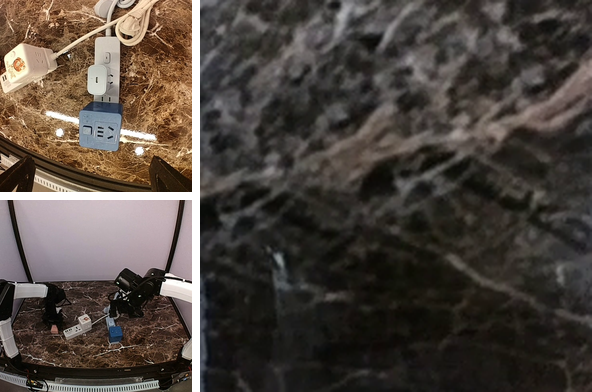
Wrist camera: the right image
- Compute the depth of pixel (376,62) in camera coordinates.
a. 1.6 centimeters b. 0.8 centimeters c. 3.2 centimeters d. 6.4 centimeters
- d.
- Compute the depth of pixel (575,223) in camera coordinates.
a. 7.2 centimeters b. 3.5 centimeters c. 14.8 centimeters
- a.
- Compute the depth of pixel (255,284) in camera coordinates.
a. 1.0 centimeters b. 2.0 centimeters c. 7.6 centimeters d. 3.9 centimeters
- c.
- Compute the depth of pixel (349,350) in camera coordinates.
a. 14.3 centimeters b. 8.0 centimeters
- b.
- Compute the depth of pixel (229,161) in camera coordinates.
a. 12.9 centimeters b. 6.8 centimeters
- b.
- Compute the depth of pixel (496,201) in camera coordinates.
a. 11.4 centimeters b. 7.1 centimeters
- b.
